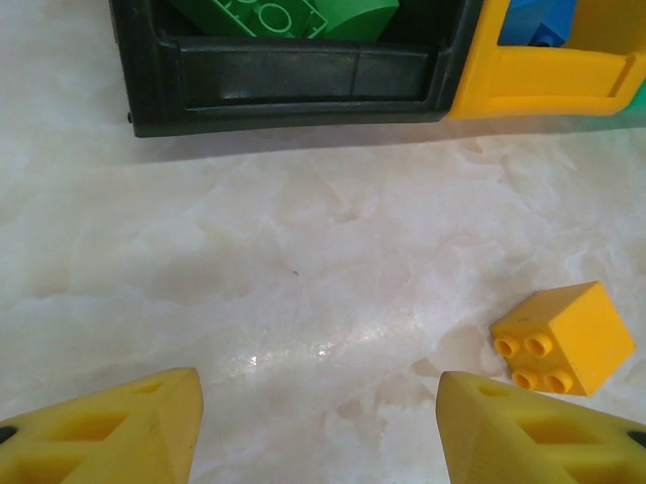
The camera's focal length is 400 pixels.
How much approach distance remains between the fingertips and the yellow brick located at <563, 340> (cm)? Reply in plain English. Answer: About 5.1 centimeters.
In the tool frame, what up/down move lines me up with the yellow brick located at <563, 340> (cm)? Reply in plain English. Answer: It's 2.7 centimeters down in the gripper's frame.
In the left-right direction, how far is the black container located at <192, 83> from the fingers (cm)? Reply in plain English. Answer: 3.8 centimeters left or so.
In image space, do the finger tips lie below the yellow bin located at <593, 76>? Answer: Yes.
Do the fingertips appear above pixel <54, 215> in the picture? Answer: No.
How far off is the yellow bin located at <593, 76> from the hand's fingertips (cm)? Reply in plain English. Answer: Distance is 19.7 centimeters.
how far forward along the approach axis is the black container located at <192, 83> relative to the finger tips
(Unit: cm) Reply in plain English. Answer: Roughly 5.6 centimeters.
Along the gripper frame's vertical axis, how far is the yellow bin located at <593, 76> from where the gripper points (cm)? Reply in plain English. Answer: Move 6.2 centimeters up.
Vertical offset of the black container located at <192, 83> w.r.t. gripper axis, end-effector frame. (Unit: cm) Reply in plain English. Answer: Offset is 6.4 centimeters up.
